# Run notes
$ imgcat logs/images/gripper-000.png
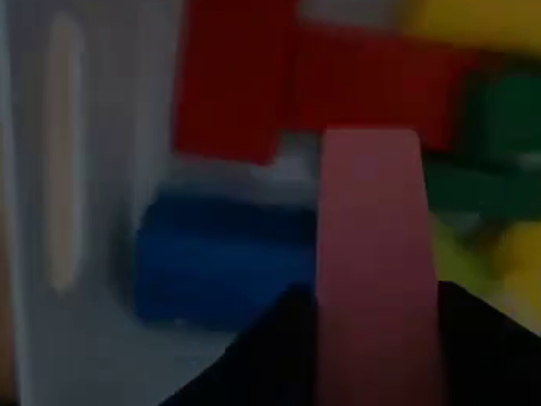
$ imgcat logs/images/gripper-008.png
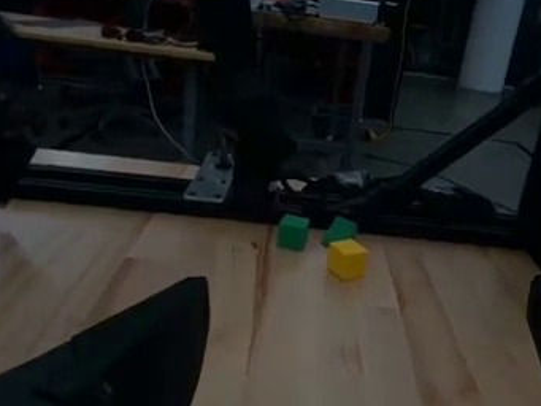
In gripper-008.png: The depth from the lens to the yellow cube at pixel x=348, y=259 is 53.3 cm.
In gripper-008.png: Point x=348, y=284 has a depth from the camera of 53.0 cm.
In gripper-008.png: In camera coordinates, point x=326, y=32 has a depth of 238.6 cm.
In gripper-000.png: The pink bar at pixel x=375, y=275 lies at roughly 9.5 cm from the camera.
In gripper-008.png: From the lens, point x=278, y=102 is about 62.5 cm away.
